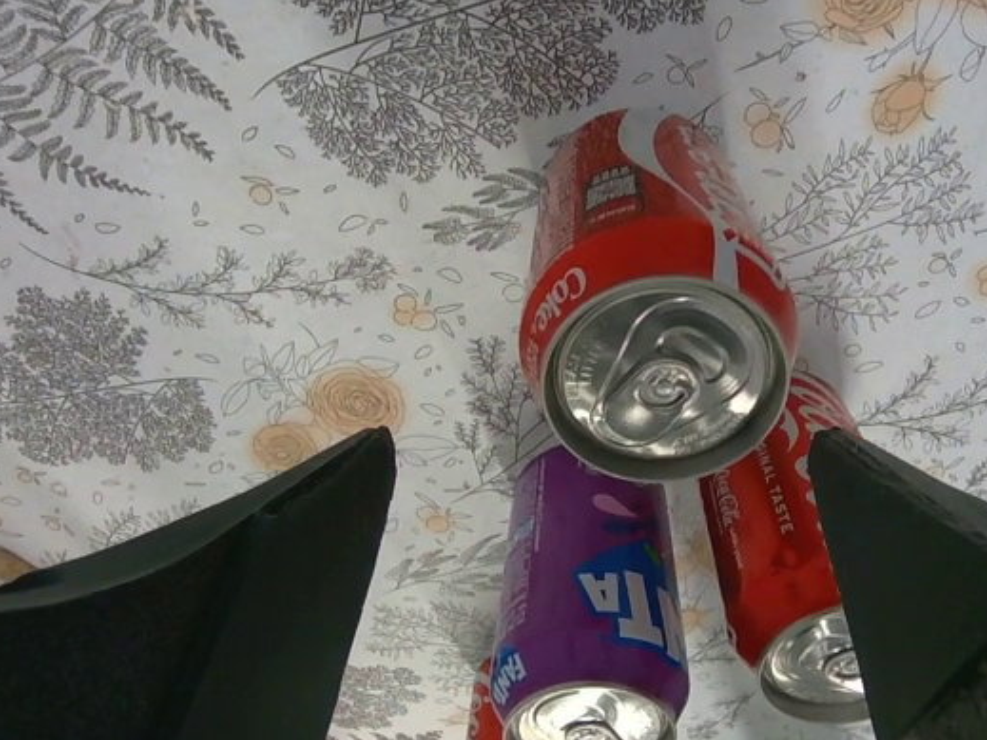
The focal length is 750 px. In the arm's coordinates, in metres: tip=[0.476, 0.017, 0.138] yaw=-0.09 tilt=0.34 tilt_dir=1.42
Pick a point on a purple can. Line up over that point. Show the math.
Purple can: pixel (590, 680)
Going straight down, the gripper lands at: (599, 379)
Offset right in the picture ≈ -0.003 m
Offset up in the picture ≈ -0.109 m
Picture right, in the arm's axes = (cos(yaw), sin(yaw)) = (cos(-0.09), sin(-0.09)) = (0.996, -0.090)
Picture up, in the arm's axes = (-sin(yaw), cos(yaw)) = (0.090, 0.996)
Move = offset right × picture right + offset up × picture up = -0.003 × (0.996, -0.090) + (-0.109) × (0.090, 0.996) = (-0.013, -0.108) m
Goal = tip + move = (0.476, 0.017) + (-0.013, -0.108) = (0.463, -0.091) m
Distance to move = √((-0.013)² + (-0.108)²) = 0.109 m
Lined up before the move (within 0.02 m)? 0.109 ≥ 0.02, so no
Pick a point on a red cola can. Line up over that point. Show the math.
Red cola can: pixel (658, 318)
Going straight down, the gripper lands at: (599, 379)
Offset right in the picture ≈ 0.013 m
Offset up in the picture ≈ 0.015 m
Picture right, in the arm's axes = (cos(yaw), sin(yaw)) = (cos(-0.09), sin(-0.09)) = (0.996, -0.090)
Picture up, in the arm's axes = (-sin(yaw), cos(yaw)) = (0.090, 0.996)
Move = offset right × picture right + offset up × picture up = 0.013 × (0.996, -0.090) + 0.015 × (0.090, 0.996) = (0.014, 0.014) m
Goal = tip + move = (0.476, 0.017) + (0.014, 0.014) = (0.490, 0.031) m
Distance to move = √(0.014² + 0.014²) = 0.01980 m
Lined up before the move (within 0.02 m)? 0.01980 < 0.02, so yes
